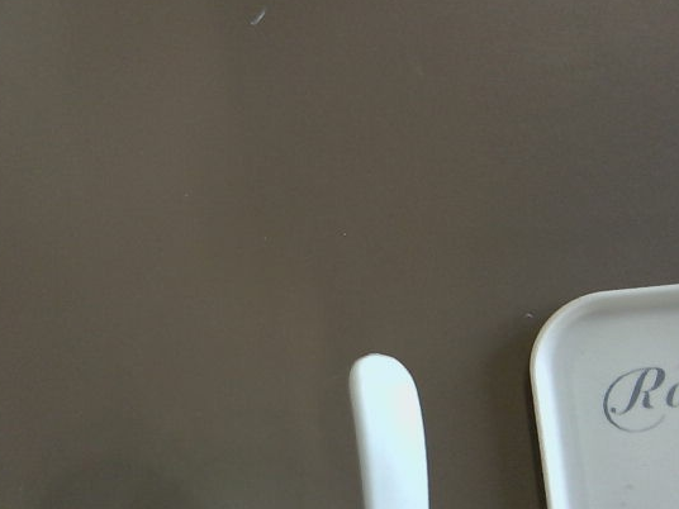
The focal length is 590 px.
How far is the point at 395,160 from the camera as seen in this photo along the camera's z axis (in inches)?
11.47

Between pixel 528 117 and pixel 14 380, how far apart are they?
0.330m

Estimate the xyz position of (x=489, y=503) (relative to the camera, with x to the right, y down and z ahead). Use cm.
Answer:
(7.1, 11.7, 27.3)

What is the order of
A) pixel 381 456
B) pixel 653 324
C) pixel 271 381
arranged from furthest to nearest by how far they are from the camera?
pixel 271 381
pixel 653 324
pixel 381 456

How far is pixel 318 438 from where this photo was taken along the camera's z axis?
11.77 inches

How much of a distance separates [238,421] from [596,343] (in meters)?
0.183

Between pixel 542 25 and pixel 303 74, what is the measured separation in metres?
0.119

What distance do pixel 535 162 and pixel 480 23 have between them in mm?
72

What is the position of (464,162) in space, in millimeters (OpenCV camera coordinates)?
(60, -44, 281)

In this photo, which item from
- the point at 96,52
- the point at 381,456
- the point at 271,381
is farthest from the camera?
the point at 96,52

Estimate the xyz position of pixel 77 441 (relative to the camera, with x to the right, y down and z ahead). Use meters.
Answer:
(-0.153, 0.109, 0.342)

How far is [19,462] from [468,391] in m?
0.273

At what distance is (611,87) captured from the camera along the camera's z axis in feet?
0.863

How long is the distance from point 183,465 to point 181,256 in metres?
0.115

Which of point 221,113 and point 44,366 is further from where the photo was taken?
point 44,366

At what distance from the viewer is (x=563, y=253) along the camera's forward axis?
0.876ft

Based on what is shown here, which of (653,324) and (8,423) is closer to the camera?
(653,324)

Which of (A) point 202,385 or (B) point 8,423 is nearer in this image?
(A) point 202,385

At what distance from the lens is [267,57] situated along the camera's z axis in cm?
31.3

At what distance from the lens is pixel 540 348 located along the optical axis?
0.256m

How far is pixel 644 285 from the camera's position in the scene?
10.11 inches

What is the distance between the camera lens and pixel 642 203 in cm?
25.8

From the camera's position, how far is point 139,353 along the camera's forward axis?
13.05 inches
